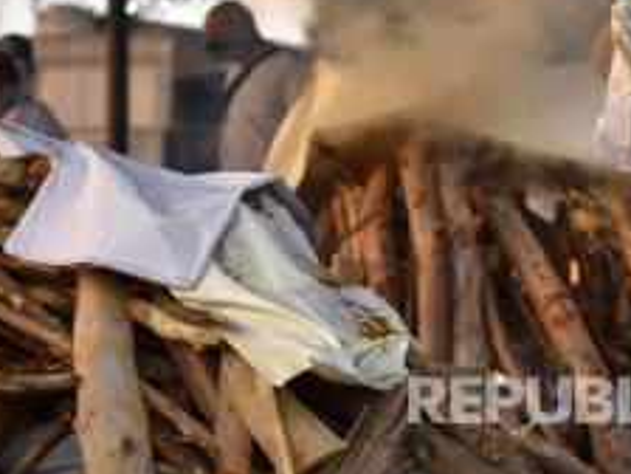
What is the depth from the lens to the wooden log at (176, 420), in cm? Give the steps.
Edges: (142, 391), (215, 447)
Physical span across the view ~ 20.2 cm
Apparent span = sqrt((215 - 142)**2 + (447 - 391)**2) = 92 px
Focal length ~ 1910 px
Distance from the camera = focal length * physical span / apparent span = 1910 * 20.2 / 92 = 419.4 cm
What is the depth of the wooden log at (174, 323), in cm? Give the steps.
Edges: (126, 303), (221, 343)
Physical span across the view ~ 22.5 cm
Apparent span = sqrt((221 - 126)**2 + (343 - 303)**2) = 103 px
Distance from the camera = focal length * physical span / apparent span = 1910 * 22.5 / 103 = 417.2 cm
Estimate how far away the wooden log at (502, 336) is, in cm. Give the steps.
Edges: (485, 278), (518, 378)
Physical span across the view ~ 37.2 cm
Apparent span = sqrt((518 - 485)**2 + (378 - 278)**2) = 105 px
Distance from the camera = focal length * physical span / apparent span = 1910 * 37.2 / 105 = 676.7 cm
